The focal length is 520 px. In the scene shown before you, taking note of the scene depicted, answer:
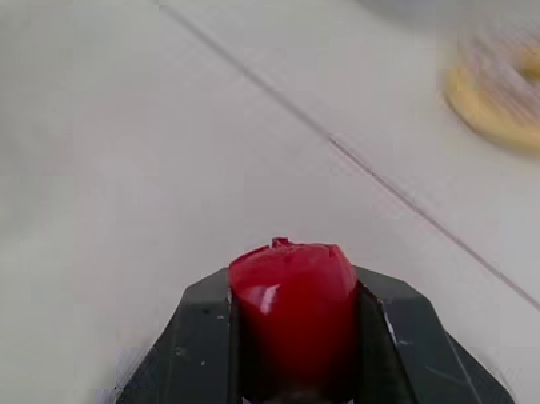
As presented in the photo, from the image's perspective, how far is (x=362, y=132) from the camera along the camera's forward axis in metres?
0.316

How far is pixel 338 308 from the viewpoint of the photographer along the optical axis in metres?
0.079

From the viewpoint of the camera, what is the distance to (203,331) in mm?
68

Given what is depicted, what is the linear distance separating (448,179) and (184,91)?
16.3cm

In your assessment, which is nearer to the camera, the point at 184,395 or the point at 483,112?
the point at 184,395

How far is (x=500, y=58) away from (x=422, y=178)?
0.082 meters

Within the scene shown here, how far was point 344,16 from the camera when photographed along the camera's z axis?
0.358 m

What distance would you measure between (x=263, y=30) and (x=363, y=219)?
145 mm

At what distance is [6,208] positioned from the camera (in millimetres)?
267

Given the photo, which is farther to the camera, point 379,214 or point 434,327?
point 379,214

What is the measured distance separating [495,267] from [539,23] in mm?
186

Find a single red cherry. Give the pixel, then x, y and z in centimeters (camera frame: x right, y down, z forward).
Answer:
[294,307], at (0.4, 1.6, 7.7)

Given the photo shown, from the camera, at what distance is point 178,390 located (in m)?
0.059

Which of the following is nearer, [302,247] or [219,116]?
[302,247]

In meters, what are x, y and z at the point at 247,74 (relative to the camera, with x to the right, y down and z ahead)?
(-0.014, -0.078, 0.329)

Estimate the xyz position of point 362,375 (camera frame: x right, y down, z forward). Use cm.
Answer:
(1.4, 2.7, 8.0)

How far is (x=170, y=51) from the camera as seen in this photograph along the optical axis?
331mm

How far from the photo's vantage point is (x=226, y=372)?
61 mm
